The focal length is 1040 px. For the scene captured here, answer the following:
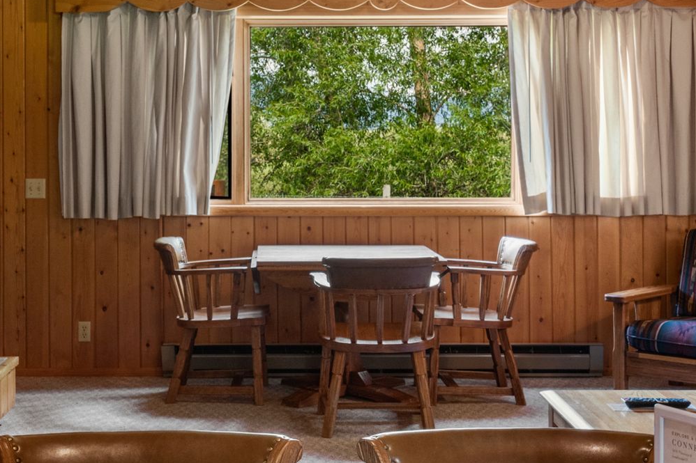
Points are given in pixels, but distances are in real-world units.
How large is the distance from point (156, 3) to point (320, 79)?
1026mm

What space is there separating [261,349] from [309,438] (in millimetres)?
744

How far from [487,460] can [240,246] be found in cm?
422

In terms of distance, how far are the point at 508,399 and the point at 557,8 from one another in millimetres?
2184

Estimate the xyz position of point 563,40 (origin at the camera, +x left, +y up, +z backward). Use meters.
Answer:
(-1.18, 1.06, -5.84)

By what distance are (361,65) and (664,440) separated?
189 inches

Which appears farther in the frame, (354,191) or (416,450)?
(354,191)

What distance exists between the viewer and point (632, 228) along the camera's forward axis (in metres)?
5.98

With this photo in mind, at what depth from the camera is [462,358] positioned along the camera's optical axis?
5901 mm

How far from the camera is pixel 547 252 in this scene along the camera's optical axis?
5.94 metres

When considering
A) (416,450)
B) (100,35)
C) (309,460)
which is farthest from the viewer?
(100,35)

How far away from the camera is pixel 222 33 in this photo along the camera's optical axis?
571 centimetres

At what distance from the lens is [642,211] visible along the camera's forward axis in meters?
5.90

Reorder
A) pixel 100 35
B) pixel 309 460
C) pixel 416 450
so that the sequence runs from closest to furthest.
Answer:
pixel 416 450 → pixel 309 460 → pixel 100 35

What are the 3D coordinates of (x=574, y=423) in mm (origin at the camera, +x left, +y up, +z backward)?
(-690, -590, -3267)

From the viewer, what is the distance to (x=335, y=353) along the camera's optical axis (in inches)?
177

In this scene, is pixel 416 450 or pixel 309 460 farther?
pixel 309 460

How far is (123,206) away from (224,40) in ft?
3.54

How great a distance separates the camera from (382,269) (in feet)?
14.2

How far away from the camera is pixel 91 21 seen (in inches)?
222

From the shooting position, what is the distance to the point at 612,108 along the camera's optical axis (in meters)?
5.87

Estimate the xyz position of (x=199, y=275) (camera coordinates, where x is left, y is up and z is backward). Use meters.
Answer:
(0.79, -0.23, -5.48)

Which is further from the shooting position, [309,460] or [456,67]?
[456,67]
